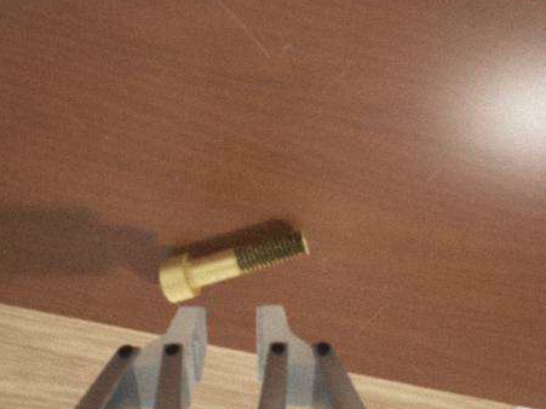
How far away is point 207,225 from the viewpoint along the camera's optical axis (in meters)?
0.186

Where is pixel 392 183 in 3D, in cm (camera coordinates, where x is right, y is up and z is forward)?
(6.6, 1.2, 18.2)

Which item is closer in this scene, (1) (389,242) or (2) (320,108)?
(2) (320,108)

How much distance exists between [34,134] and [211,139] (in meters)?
0.090

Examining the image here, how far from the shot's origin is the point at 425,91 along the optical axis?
0.539ft

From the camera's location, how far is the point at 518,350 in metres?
0.234

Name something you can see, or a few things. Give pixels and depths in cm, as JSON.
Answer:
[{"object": "bolt", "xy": [225, 264], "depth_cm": 17.4}]

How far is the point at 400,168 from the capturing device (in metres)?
0.179

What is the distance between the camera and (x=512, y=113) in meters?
0.171

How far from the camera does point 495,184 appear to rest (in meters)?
0.185

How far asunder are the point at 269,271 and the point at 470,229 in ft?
0.398

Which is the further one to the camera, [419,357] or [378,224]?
[419,357]

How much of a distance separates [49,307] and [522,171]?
0.291 metres

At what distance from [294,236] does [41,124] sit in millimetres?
142

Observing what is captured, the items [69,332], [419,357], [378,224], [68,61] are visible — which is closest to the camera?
[68,61]

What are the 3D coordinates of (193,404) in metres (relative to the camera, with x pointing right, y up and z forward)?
(-0.060, -0.149, 0.241)

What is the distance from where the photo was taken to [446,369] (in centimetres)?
23.7

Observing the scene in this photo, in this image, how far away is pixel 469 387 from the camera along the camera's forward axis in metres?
0.246
